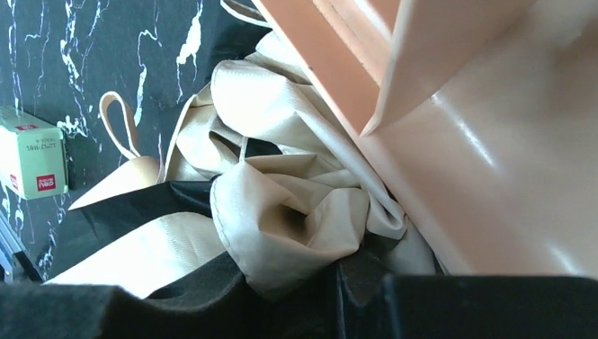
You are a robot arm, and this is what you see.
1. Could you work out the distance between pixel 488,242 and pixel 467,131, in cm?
2.8
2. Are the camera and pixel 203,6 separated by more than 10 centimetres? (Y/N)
Y
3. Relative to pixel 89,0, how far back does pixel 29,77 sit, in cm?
9.2
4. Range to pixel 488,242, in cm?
9.3
